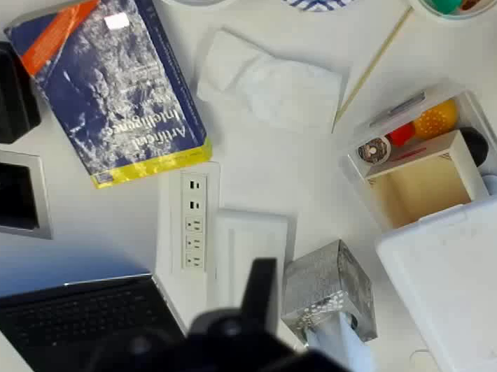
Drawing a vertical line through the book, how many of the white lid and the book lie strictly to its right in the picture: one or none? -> one
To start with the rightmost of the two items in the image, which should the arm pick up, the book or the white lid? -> the white lid
